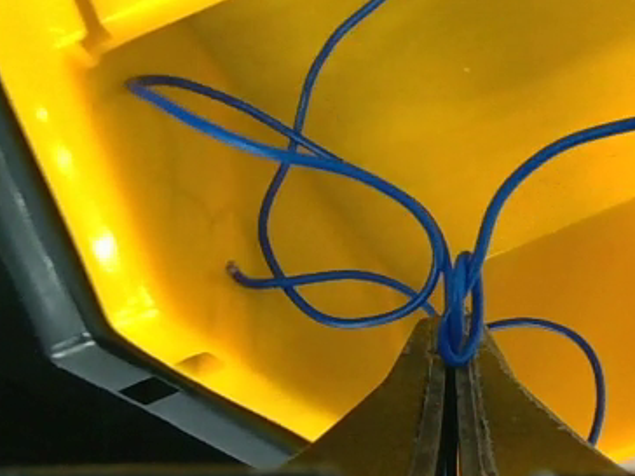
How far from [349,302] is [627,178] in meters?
0.100

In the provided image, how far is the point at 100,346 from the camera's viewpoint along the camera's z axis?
0.392ft

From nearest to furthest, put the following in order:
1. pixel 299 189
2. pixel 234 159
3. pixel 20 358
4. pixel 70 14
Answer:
pixel 70 14 → pixel 234 159 → pixel 299 189 → pixel 20 358

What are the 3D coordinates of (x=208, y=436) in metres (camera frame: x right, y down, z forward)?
(-0.019, 0.036, 0.144)

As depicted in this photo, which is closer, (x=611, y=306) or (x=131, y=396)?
(x=131, y=396)

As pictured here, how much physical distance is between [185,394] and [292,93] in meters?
0.084

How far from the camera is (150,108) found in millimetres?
132

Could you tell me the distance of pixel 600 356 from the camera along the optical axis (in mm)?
208

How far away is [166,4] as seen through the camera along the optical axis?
4.53 inches

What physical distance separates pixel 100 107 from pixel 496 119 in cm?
11.3

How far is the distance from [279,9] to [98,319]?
0.273ft

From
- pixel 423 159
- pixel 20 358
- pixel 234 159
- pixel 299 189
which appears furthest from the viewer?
pixel 20 358

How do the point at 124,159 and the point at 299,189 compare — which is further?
the point at 299,189

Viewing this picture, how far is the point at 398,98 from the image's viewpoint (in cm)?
19.1

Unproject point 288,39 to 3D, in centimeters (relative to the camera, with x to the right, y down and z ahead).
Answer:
(-0.6, -4.5, 17.6)

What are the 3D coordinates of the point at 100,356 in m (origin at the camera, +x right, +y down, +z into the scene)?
(-0.032, 0.018, 0.121)

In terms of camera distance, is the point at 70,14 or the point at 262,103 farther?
the point at 262,103

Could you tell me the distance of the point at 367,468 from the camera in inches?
3.03

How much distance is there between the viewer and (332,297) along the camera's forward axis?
0.580ft

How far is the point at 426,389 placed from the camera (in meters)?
0.101

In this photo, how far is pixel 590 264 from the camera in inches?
8.81

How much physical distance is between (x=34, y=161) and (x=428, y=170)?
0.384 feet

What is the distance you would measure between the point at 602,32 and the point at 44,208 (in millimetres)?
134
